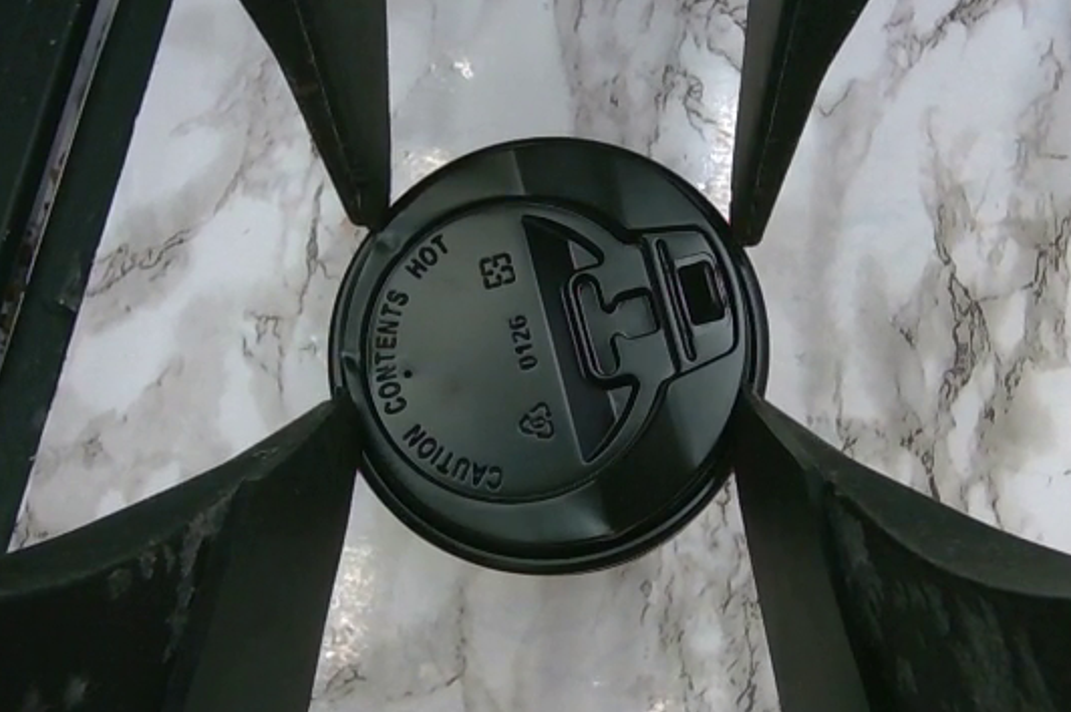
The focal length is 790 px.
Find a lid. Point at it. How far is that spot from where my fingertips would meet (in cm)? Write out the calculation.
Where the fingertips would meet: at (542, 422), depth ≈ 14.9 cm
Lid: at (550, 322), depth ≈ 15.1 cm
Forward = object depth - fingertip depth = 15.1 - 14.9 = 0.2 cm
Right of the fingertips ≈ 0.1 cm
Down from the fingertips ≈ -1.9 cm
Total distance = √(forward² + right² + down²) = √(0.2² + 0.1² + (-1.9)²) = 1.9 cm
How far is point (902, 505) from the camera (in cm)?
9.3
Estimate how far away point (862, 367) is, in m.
0.266
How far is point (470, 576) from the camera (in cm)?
25.8
